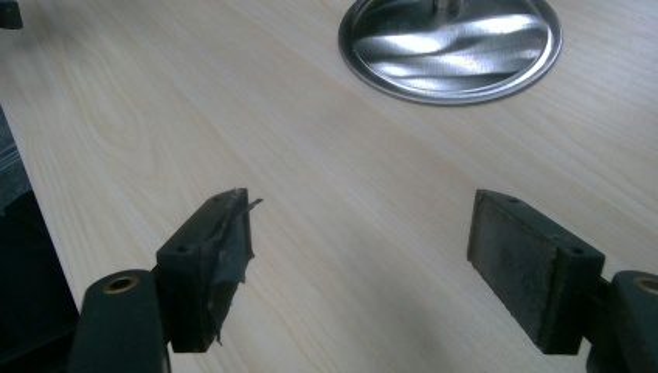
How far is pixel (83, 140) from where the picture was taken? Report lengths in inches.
Approximately 9 inches.
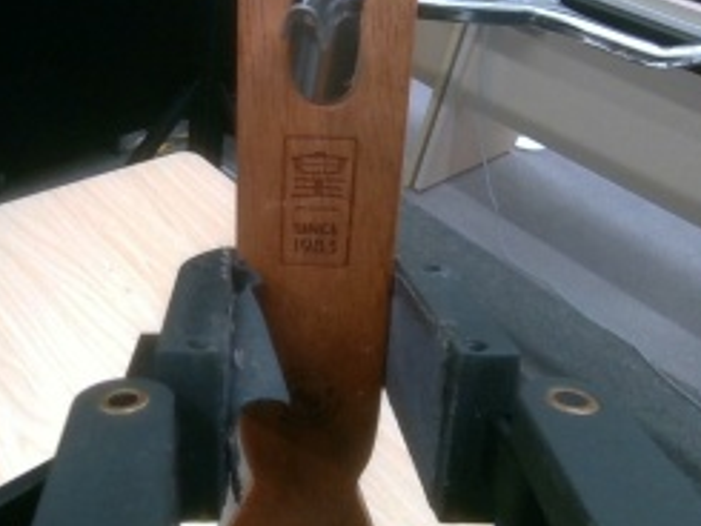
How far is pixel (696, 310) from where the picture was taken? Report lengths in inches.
Approximately 82 inches.
